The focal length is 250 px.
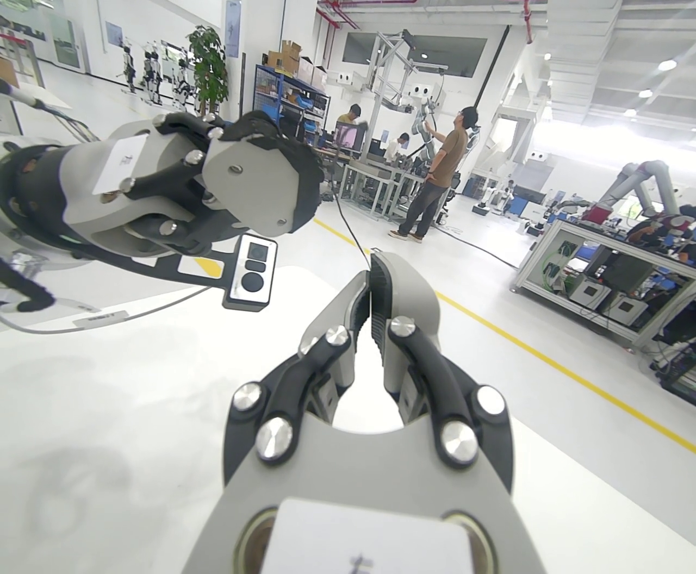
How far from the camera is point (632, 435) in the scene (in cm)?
145.0

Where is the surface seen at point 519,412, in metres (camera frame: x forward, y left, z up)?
(1.355, -0.843, -0.806)

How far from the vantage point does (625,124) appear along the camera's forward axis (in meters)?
4.932

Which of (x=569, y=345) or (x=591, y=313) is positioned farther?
(x=591, y=313)

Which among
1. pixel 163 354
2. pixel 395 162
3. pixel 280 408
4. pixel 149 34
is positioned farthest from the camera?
pixel 149 34

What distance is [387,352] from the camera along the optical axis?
87 mm

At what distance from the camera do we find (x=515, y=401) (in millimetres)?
1411

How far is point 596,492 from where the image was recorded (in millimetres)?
370

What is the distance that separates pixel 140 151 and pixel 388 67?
487.6 cm

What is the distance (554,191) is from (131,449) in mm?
7336

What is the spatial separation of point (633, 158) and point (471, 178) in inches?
119.72

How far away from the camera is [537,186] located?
19.432 feet

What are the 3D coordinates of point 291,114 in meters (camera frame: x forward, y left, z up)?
(4.145, 1.326, 2.643)

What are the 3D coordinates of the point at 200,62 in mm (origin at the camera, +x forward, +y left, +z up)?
(4258, 2954, 3614)

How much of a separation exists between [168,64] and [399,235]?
6.023 m

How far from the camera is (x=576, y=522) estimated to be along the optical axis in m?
0.328

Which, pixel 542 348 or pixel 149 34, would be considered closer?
pixel 542 348

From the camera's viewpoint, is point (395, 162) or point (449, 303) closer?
point (449, 303)

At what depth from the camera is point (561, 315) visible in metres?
2.712

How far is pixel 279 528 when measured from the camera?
4.4 cm

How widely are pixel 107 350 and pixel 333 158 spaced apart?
4203 mm

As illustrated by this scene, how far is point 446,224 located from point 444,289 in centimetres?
283.1

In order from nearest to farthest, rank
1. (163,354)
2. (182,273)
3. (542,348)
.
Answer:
1. (182,273)
2. (163,354)
3. (542,348)
